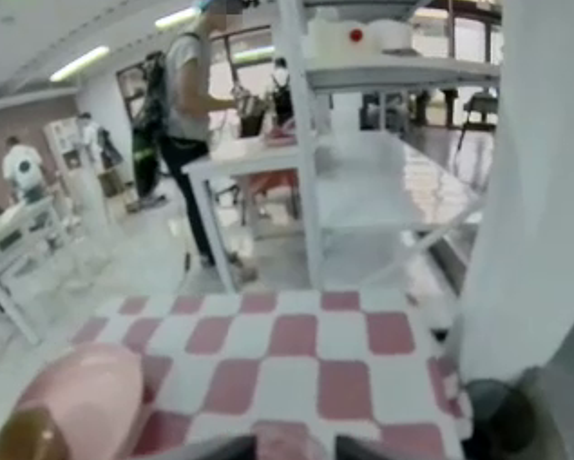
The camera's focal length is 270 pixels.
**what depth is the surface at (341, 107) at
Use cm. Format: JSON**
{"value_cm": 473.0}

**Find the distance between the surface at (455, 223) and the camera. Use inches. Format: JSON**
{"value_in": 26.2}

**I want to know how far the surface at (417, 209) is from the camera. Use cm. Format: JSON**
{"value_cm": 81.6}

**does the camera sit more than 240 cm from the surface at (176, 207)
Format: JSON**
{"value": true}

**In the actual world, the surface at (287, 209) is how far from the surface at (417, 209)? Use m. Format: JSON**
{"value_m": 1.904}

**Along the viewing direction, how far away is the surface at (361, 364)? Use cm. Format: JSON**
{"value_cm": 29.2}

